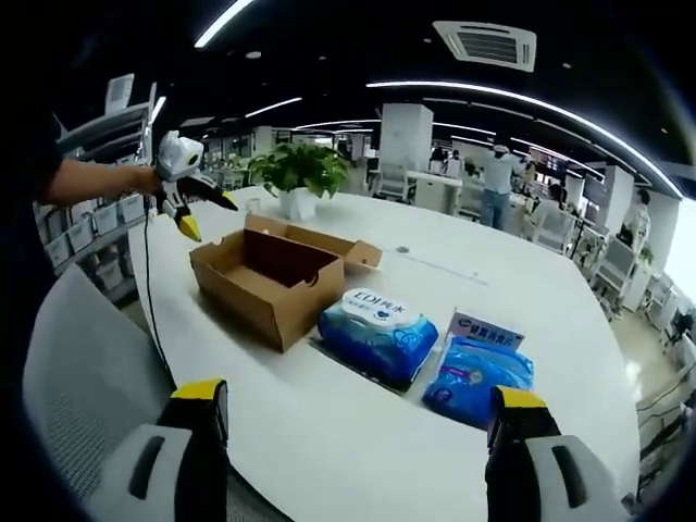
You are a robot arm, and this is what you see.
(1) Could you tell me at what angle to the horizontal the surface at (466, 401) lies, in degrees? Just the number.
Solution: 65
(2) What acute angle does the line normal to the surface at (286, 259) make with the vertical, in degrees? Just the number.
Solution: 84
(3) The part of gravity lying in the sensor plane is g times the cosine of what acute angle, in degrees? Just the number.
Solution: 27
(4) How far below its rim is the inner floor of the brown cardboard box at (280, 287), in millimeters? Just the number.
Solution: 85
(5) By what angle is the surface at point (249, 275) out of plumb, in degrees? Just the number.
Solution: 88
